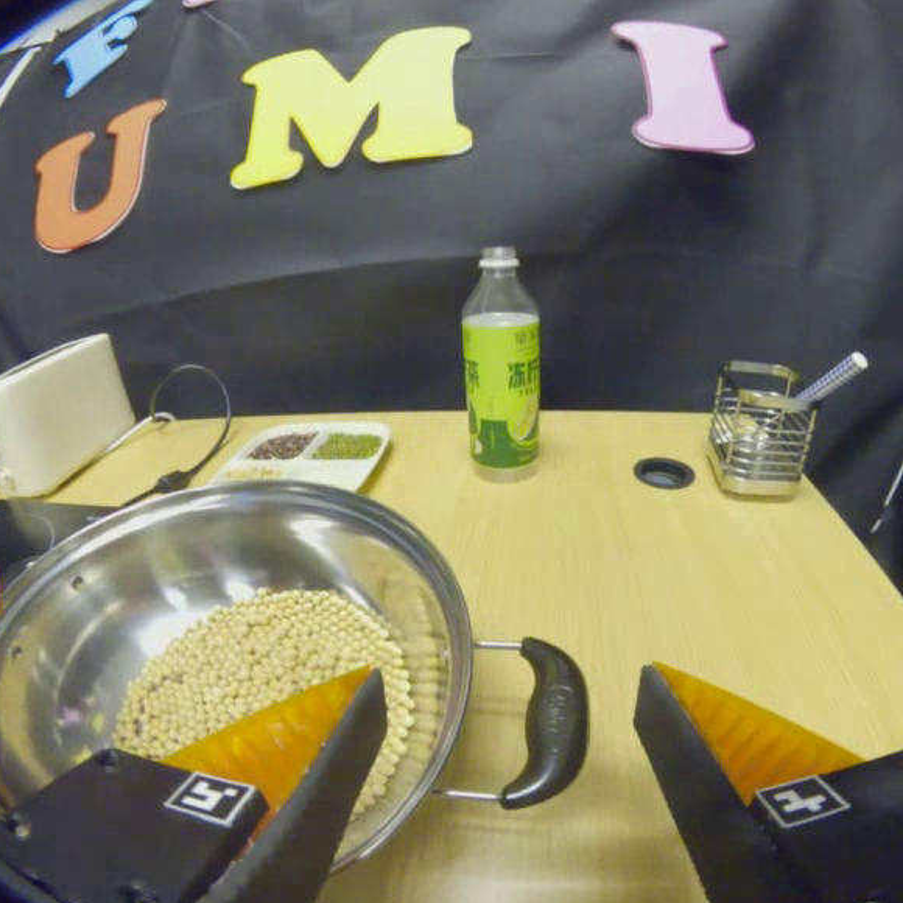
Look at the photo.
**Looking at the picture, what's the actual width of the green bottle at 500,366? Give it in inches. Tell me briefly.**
A grasp on the green bottle at 500,366 requires a jaw opening of about 2.4 in.

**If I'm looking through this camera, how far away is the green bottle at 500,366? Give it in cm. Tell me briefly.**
The estimated depth of the green bottle at 500,366 from the camera is 38.2 cm.

